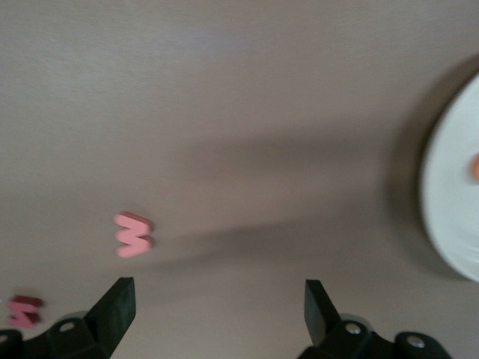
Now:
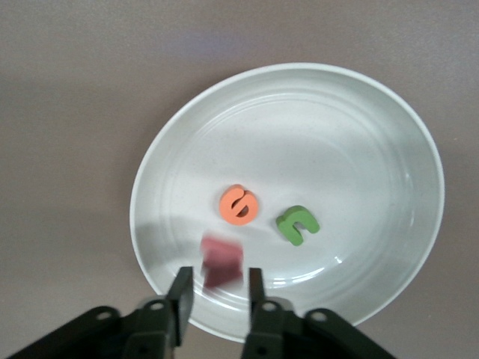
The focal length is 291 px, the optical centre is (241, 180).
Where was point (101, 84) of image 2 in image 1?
[364, 108]
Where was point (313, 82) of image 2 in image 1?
out of view
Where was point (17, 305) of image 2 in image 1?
hidden
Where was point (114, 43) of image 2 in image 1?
[372, 72]
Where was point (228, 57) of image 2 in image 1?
[459, 52]
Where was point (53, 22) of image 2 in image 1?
[326, 73]
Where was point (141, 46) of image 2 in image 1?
[392, 68]
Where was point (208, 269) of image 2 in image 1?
out of view
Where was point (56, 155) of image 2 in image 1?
[334, 177]
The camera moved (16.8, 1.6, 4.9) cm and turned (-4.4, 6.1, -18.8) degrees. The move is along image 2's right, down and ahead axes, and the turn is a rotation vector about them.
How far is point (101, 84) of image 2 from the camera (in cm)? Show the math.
Match in image 1: (364, 108)
Lens distortion: small
Corrected for the turn = (364, 108) rotated by (4.4, -6.1, 18.8) degrees = (351, 126)
Disparity in x = 351 - 101 = 250 px
Pixels from centre = 351 - 241 = 110 px
Depth = (focal length * move right - pixels from centre * move ahead) / disparity = (291 * 16.8 - 110 * 4.9) / 250 = (4888.8 - 539) / 250 = 4349.8 / 250 = 17.4 cm
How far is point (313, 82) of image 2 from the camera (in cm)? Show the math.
Match in image 1: out of view, so can't triangulate
Depth ≈ 16.3 cm
